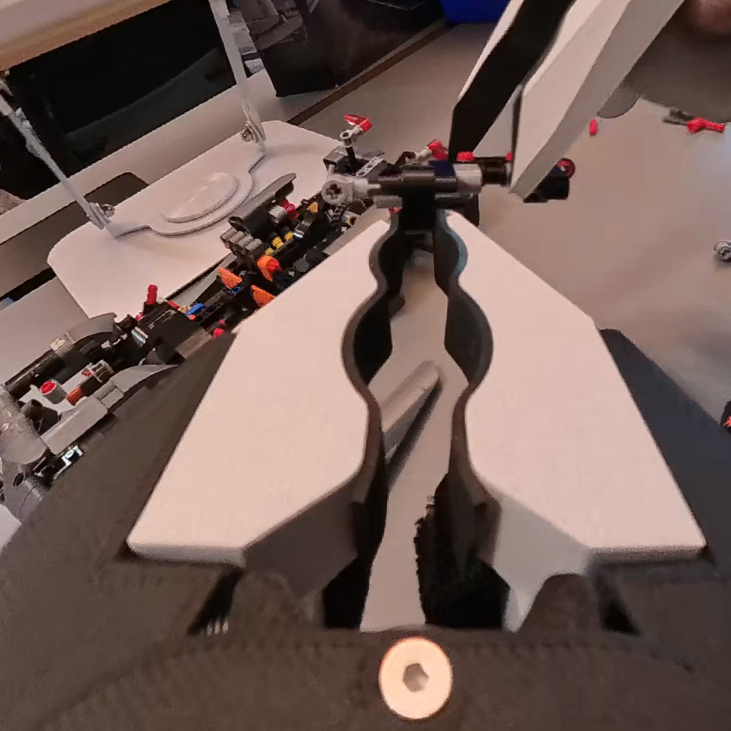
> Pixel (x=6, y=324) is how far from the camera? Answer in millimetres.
431 millimetres
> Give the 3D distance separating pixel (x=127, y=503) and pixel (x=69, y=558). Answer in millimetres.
8 millimetres
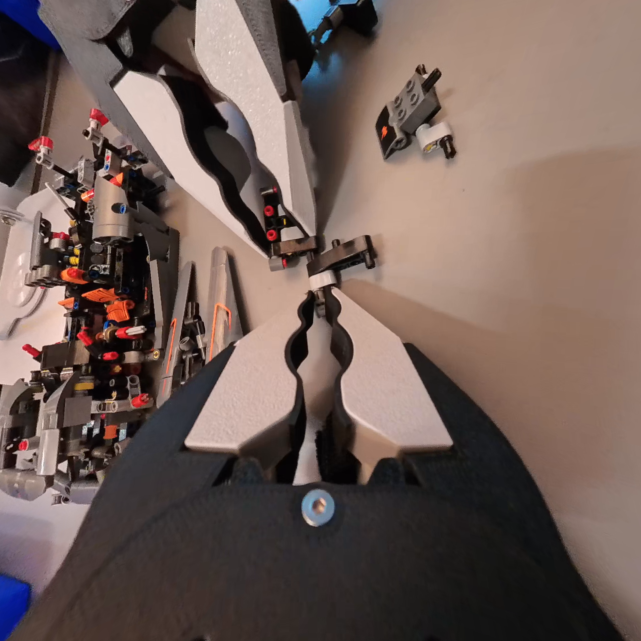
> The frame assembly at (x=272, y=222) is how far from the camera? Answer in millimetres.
162 millimetres
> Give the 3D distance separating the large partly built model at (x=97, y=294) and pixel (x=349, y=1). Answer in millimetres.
247 millimetres
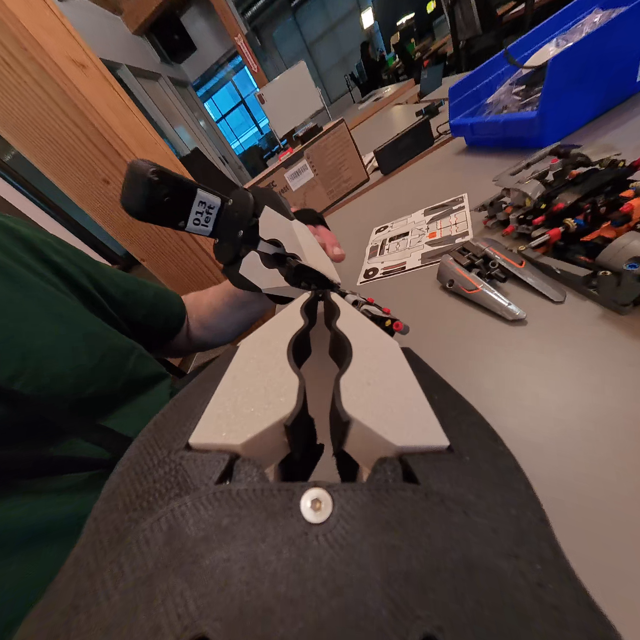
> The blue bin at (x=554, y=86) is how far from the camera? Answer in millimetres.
325 millimetres
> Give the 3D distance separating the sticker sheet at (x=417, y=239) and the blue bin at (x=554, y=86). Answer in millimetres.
228 millimetres
